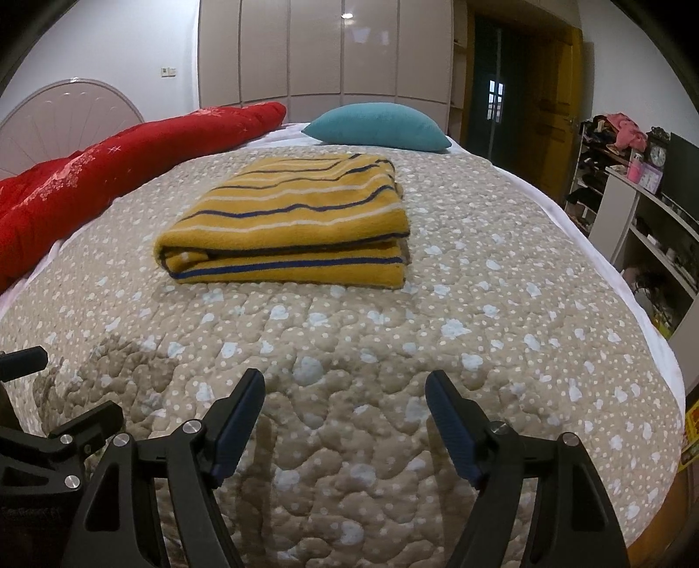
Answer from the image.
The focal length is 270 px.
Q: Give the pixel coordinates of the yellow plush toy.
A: I don't see any yellow plush toy in this image.
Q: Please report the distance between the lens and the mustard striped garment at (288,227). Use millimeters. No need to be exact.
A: It's roughly 185mm from the lens.
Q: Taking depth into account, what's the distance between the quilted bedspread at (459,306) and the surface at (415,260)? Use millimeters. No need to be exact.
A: Looks like 62mm.
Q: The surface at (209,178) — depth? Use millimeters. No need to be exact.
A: 460mm or so.
